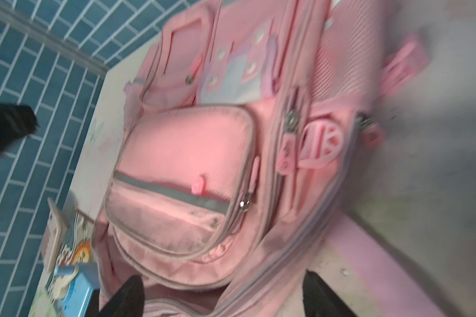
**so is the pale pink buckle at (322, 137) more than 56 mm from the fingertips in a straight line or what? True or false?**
true

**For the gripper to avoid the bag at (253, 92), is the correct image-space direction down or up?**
down

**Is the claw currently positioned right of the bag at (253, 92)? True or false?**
false

